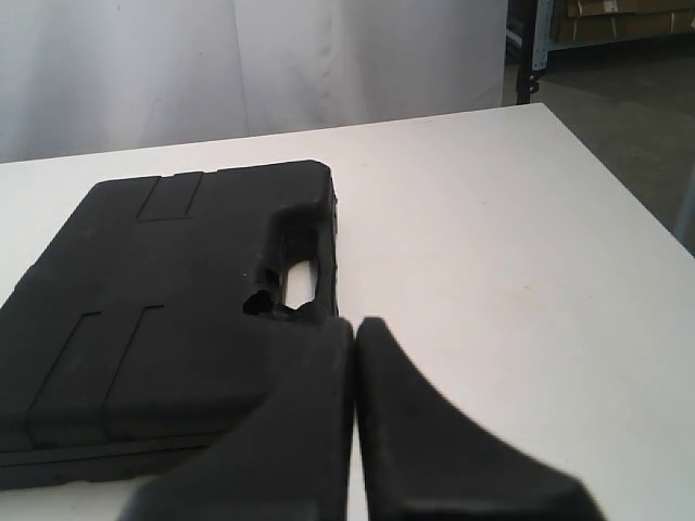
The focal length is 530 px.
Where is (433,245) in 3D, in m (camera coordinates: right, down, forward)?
(0.076, 0.007, 0.461)

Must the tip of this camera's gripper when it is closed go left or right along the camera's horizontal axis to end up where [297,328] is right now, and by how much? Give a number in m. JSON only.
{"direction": "left", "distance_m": 0.030}

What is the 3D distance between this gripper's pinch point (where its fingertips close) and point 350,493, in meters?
0.191

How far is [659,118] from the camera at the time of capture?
2291mm

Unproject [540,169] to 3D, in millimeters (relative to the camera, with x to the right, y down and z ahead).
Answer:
(201, -70, 557)

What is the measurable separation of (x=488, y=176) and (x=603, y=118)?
2078mm

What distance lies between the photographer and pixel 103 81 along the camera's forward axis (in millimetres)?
745

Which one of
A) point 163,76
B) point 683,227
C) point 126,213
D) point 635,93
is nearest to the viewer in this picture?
point 126,213

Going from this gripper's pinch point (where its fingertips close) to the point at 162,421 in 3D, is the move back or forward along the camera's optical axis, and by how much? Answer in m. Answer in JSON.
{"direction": "forward", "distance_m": 0.148}

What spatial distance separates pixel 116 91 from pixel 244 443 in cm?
78.6

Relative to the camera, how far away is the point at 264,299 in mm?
341

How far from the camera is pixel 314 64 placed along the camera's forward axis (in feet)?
2.529

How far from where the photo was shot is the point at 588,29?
281.3 cm

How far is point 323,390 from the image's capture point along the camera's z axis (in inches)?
3.30

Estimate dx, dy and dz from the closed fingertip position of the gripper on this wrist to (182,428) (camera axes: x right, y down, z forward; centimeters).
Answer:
(-8.3, 6.2, 14.9)

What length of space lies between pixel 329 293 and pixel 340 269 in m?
0.077

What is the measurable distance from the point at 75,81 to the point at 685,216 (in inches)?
49.42

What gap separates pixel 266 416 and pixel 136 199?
416 millimetres

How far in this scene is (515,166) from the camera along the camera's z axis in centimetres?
56.8

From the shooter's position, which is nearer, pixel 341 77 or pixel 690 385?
pixel 690 385

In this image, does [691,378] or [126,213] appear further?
[126,213]

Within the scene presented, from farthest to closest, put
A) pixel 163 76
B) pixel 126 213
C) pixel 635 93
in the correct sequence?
pixel 635 93
pixel 163 76
pixel 126 213

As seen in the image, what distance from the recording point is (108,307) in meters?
0.332

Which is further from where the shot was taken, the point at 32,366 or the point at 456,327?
the point at 456,327

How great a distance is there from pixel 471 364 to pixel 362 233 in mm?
174

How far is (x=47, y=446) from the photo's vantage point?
27.9 cm

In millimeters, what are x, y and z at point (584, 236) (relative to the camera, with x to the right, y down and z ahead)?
(200, -1, 453)
